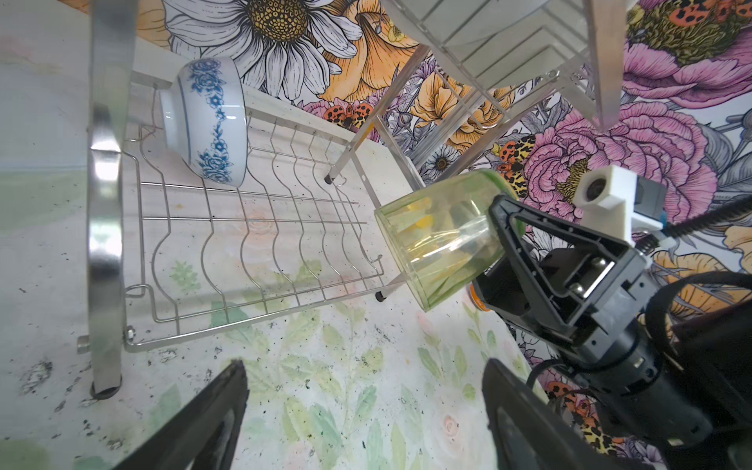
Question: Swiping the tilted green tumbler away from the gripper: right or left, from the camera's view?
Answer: right

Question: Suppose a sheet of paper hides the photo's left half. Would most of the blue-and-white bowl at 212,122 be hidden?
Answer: yes

